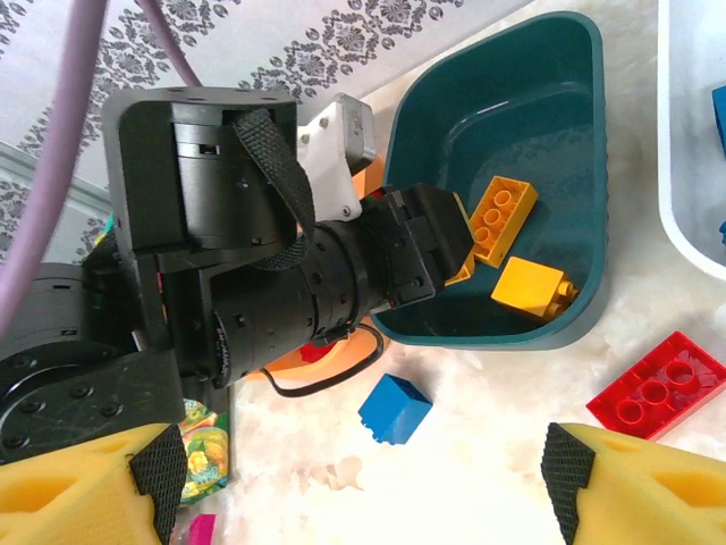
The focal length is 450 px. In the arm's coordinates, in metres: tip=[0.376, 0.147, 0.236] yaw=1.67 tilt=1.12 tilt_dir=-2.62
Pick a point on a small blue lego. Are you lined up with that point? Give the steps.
Small blue lego: at (394, 409)
Where the gripper would land if lowered straight down: (627, 494)
Error right in the image ≈ -0.131 m
Error up in the image ≈ 0.061 m
Image right, in the arm's axes = (cos(yaw), sin(yaw)) = (cos(1.67), sin(1.67)) = (-0.099, 0.995)
Image up, in the arm's axes = (-sin(yaw), cos(yaw)) = (-0.995, -0.099)
Move = error right × image right + error up × image up = -0.131 × (-0.099, 0.995) + 0.061 × (-0.995, -0.099) = (-0.048, -0.136) m
New position = tip + move = (0.376, 0.147) + (-0.048, -0.136) = (0.328, 0.011) m
Distance to move = √((-0.048)² + (-0.136)²) = 0.144 m
Lined up (within 0.02 m)? 0.144 ≥ 0.02, so no
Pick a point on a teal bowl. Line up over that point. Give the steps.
Teal bowl: at (511, 107)
Where the gripper would land if lowered straight down: (627, 494)
Error right in the image ≈ -0.007 m
Error up in the image ≈ 0.304 m
Image right, in the arm's axes = (cos(yaw), sin(yaw)) = (cos(1.67), sin(1.67)) = (-0.099, 0.995)
Image up, in the arm's axes = (-sin(yaw), cos(yaw)) = (-0.995, -0.099)
Move = error right × image right + error up × image up = -0.007 × (-0.099, 0.995) + 0.304 × (-0.995, -0.099) = (-0.302, -0.037) m
New position = tip + move = (0.376, 0.147) + (-0.302, -0.037) = (0.074, 0.110) m
Distance to move = √((-0.302)² + (-0.037)²) = 0.304 m
Lined up before moving (within 0.02 m)? 0.304 ≥ 0.02, so no
